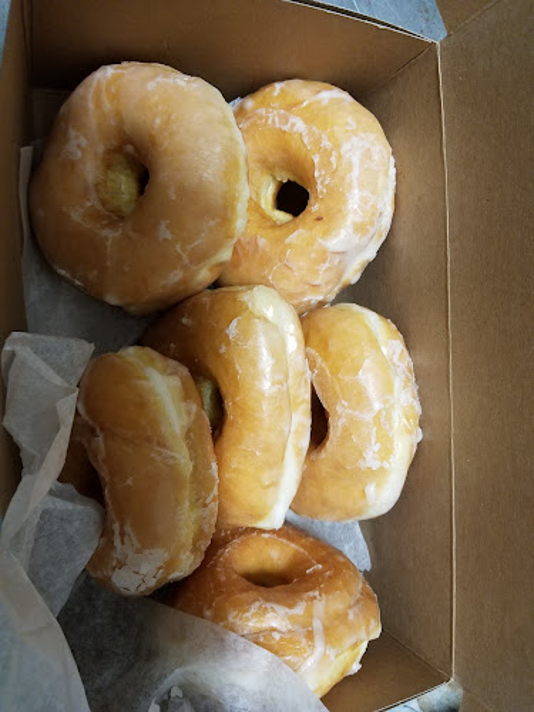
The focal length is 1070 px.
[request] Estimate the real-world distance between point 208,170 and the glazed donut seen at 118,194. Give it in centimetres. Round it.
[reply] In the real scene, point 208,170 and the glazed donut seen at 118,194 are separated by 5 centimeters, point to point.
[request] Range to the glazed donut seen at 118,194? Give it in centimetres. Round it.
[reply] The camera sees the glazed donut seen at 118,194 at a depth of 43 centimeters.
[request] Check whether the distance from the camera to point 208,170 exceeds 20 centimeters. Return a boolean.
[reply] True
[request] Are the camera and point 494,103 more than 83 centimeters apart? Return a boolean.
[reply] False
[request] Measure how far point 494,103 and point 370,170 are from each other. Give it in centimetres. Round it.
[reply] Straight-line distance, point 494,103 to point 370,170: 6 centimeters.
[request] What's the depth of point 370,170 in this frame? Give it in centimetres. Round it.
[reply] The camera's distance to point 370,170 comes out to 43 centimeters.
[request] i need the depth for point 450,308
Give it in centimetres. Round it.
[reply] The camera's distance to point 450,308 comes out to 41 centimeters.
